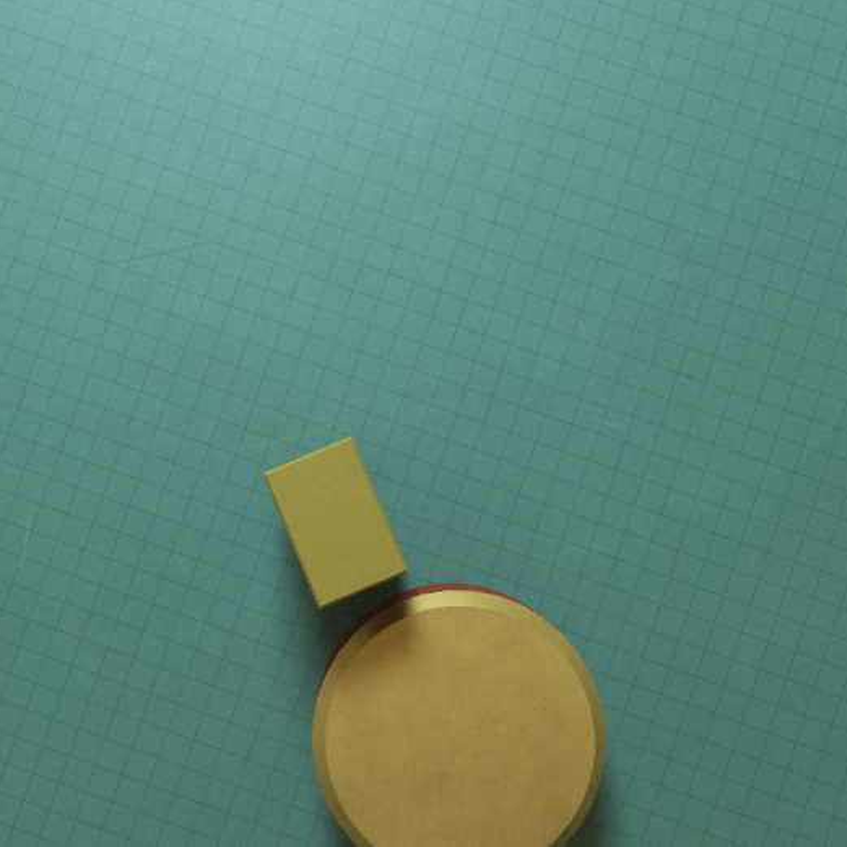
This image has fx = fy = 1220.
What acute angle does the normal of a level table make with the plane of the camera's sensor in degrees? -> 86 deg
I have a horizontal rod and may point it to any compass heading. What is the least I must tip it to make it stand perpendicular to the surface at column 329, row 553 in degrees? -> 90 deg
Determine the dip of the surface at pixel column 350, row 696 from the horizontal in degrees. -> 0 deg
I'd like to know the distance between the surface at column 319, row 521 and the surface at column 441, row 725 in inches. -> 3 inches
